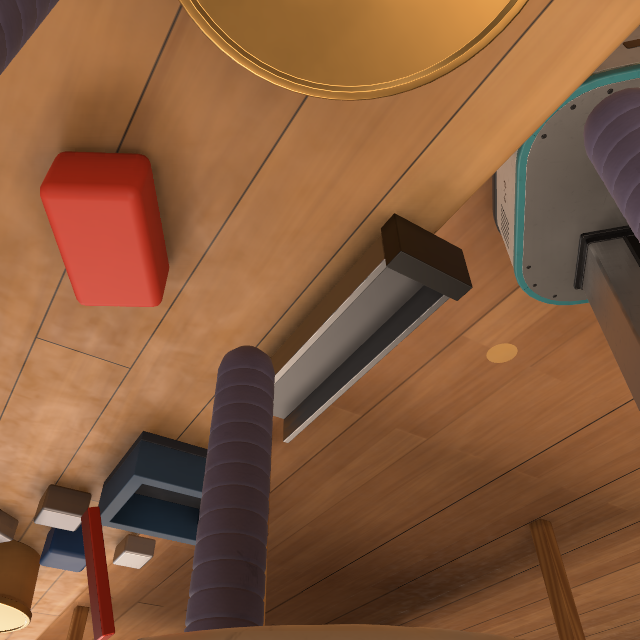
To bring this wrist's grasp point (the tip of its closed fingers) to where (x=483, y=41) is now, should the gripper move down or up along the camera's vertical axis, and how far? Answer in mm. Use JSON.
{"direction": "up", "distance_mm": 94}

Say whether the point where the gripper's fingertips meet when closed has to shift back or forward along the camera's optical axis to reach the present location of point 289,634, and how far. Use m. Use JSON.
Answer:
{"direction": "back", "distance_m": 0.097}

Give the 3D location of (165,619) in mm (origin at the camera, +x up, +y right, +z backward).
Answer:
(-1764, -910, -3502)

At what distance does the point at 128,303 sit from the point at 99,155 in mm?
110

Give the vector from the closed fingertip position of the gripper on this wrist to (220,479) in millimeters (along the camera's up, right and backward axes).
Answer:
(-73, -22, -8)

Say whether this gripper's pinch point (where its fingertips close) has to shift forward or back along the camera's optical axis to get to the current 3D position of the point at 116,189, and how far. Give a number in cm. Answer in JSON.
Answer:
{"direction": "forward", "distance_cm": 24.2}

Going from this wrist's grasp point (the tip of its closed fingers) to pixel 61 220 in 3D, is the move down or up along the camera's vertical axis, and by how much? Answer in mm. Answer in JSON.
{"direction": "up", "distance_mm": 32}

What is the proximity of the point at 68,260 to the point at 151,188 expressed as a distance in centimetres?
7.7

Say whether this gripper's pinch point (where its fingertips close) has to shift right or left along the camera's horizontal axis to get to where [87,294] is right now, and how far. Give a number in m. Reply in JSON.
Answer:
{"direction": "left", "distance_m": 0.170}

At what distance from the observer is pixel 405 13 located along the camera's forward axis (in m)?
0.27

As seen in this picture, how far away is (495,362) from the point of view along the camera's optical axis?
5.846ft

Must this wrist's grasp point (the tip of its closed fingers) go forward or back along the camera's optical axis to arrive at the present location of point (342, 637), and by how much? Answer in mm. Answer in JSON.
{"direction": "back", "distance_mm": 97}

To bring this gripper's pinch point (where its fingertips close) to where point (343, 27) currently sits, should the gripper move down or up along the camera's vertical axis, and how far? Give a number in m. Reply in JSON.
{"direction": "up", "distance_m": 0.098}

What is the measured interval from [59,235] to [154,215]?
64 millimetres

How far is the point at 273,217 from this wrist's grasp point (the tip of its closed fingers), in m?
0.32

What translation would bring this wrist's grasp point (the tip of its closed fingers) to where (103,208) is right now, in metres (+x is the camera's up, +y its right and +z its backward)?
(0.038, -0.138, -0.248)

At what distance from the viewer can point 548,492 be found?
241.1 cm

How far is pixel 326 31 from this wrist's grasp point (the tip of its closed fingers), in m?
0.17

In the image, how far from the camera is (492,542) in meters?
2.77

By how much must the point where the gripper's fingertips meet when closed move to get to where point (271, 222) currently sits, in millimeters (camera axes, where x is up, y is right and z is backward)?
(41, -35, -322)
